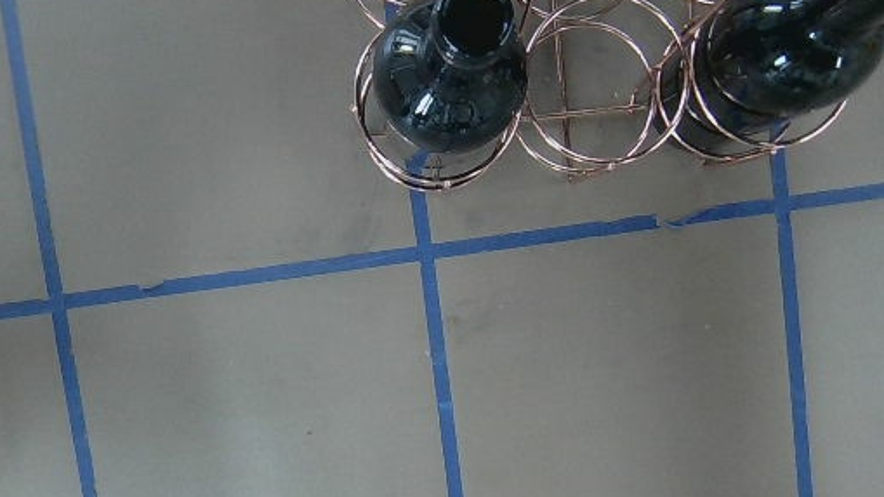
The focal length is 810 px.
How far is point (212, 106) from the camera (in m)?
0.521
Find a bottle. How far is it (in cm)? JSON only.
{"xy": [466, 23], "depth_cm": 27.0}
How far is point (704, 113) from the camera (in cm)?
42.1
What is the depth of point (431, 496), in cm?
55.0
